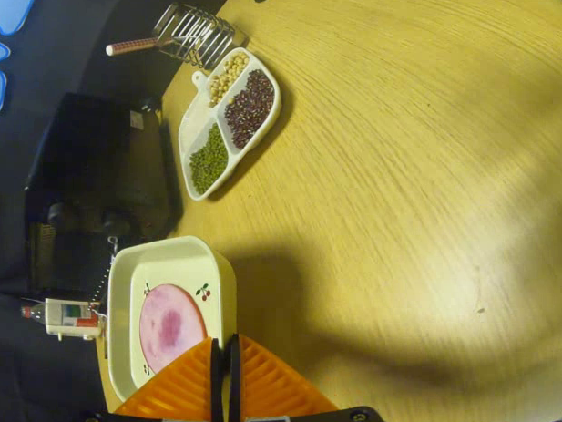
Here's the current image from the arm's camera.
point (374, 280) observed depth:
15.5 cm
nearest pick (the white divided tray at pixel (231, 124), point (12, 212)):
the white divided tray at pixel (231, 124)
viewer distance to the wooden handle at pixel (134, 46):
24.6 cm
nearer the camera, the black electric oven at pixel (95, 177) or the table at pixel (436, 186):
the table
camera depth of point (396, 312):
14.0 cm
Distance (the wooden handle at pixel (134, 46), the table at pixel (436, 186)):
32.7 cm
